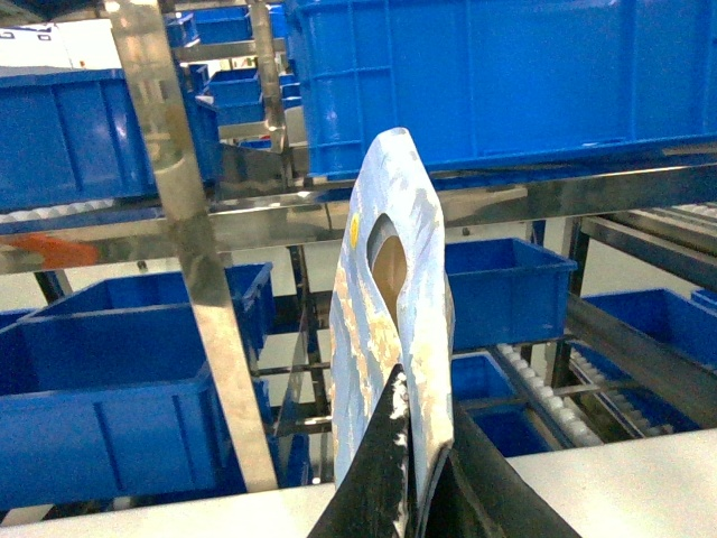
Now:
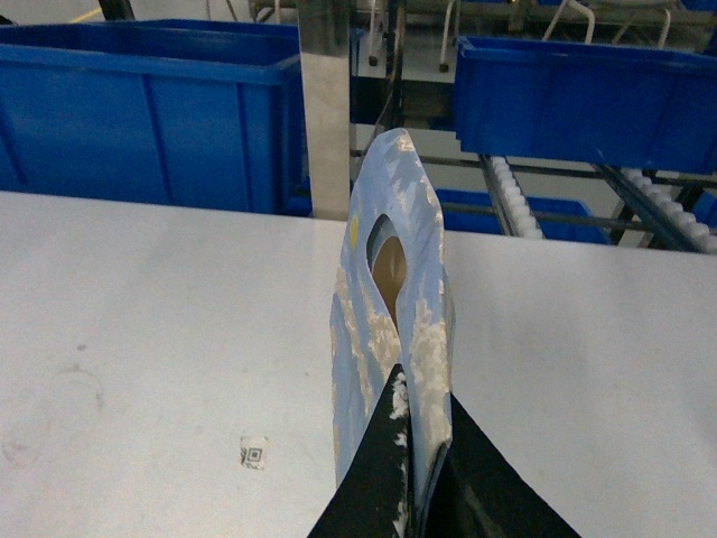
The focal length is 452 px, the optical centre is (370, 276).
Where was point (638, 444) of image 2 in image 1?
out of view
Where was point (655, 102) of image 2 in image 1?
[503, 296]
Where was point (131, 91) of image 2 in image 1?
[84, 415]
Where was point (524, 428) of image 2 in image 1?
out of view
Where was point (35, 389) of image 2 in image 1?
out of view
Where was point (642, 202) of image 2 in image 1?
[516, 376]
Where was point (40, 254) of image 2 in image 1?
out of view
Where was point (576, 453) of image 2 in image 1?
out of view
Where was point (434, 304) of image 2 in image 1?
moved
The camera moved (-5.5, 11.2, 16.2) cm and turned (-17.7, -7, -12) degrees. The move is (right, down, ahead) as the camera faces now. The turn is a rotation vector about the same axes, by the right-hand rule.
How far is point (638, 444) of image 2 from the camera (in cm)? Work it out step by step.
Match in image 1: out of view, so can't triangulate
Estimated depth ≈ 28.5 cm
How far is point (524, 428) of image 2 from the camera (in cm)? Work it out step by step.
Match in image 1: out of view, so can't triangulate
Estimated depth ≈ 29.2 cm
